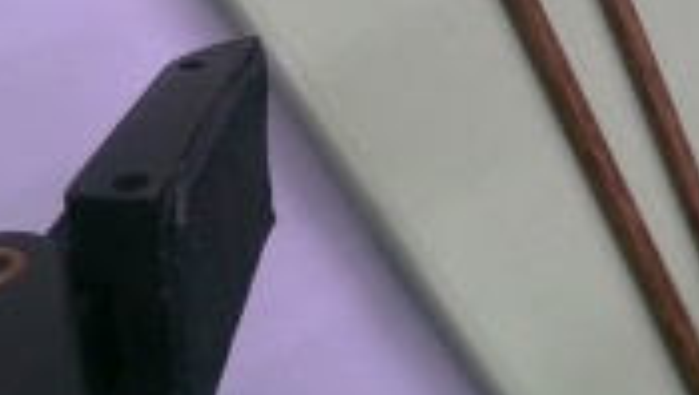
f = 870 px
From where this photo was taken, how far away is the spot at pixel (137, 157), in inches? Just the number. 3.1
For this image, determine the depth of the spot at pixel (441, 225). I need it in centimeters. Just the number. 16.9
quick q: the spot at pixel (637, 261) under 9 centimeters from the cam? no
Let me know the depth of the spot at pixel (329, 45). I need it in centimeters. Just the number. 17.6
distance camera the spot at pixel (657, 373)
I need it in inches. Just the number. 6.7
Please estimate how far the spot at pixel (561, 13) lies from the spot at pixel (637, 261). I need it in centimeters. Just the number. 5.8
